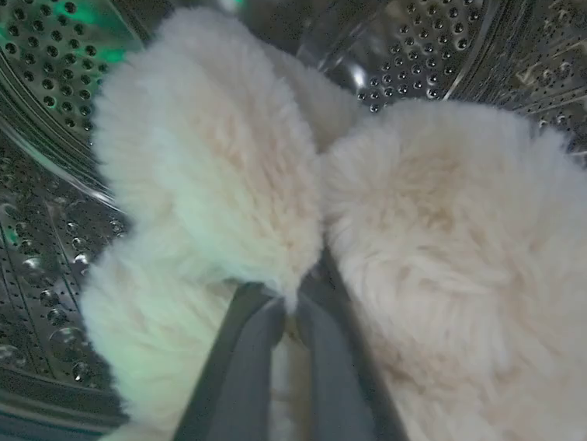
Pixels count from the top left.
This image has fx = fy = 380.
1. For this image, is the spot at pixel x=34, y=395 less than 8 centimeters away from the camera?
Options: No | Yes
No
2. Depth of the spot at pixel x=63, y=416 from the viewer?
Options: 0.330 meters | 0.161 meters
0.161 meters
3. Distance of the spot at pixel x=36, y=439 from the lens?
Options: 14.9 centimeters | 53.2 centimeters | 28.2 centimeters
14.9 centimeters
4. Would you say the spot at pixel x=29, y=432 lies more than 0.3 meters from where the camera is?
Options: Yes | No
No
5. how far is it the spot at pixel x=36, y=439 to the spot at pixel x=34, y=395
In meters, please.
0.018 meters
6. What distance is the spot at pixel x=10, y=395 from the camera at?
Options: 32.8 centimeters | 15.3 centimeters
15.3 centimeters
